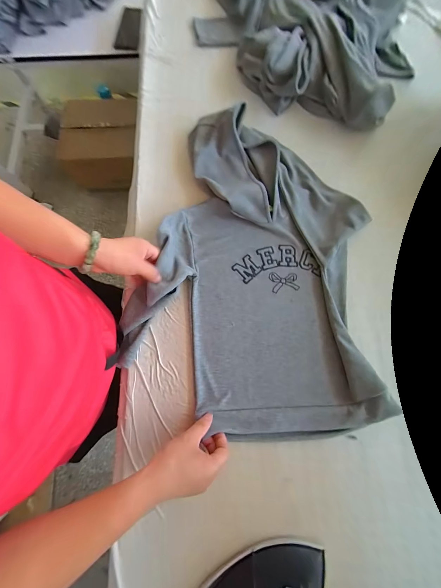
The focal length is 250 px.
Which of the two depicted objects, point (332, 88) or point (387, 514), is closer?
point (387, 514)

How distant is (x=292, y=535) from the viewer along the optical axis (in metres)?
0.39

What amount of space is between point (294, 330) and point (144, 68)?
2.284 feet

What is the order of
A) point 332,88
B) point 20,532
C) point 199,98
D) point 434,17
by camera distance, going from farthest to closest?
point 434,17 > point 199,98 > point 332,88 > point 20,532

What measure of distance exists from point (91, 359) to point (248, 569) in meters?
0.39

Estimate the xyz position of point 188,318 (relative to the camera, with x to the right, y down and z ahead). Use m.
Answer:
(-0.060, 0.046, 0.476)

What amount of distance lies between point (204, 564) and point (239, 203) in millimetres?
608

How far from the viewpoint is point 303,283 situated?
0.49 metres

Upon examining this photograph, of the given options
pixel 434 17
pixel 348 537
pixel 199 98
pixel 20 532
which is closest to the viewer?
pixel 20 532

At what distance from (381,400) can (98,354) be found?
17.85 inches

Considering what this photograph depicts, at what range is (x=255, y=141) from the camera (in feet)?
1.70

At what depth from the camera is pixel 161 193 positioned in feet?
1.79

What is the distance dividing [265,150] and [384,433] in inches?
22.84

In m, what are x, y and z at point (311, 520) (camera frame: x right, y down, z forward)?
(0.143, 0.357, 0.395)

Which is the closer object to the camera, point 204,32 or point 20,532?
point 20,532

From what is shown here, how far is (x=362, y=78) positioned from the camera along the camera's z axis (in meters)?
0.51

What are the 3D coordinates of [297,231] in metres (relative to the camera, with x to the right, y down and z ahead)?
(0.156, -0.126, 0.505)

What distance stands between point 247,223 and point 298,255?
0.12 m

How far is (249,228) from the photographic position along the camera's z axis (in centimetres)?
51.4

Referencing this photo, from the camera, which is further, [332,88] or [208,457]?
[332,88]

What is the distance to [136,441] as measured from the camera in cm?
42.3

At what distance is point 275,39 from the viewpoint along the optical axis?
1.750 feet

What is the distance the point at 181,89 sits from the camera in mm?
593
